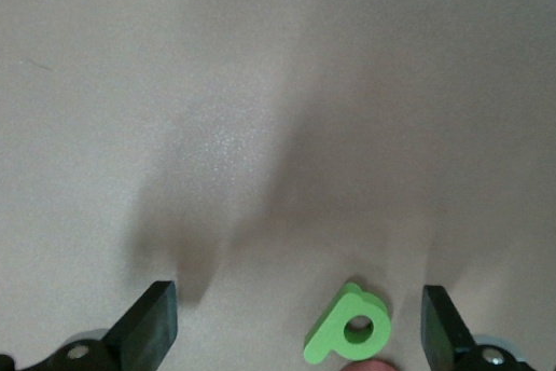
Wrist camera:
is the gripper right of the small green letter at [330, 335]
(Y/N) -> N
